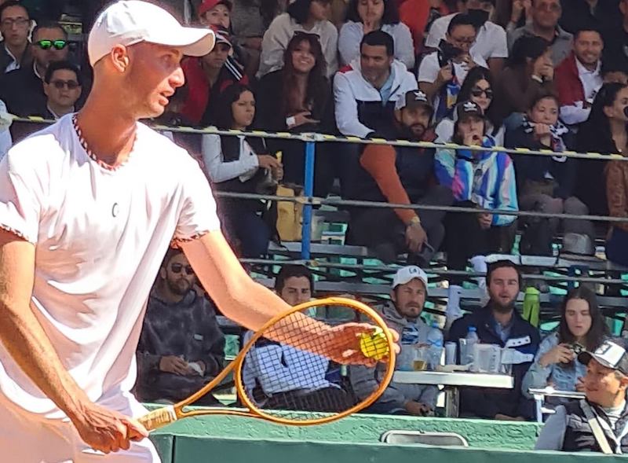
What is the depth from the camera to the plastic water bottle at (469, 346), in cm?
723.8
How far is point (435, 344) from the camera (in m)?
7.191
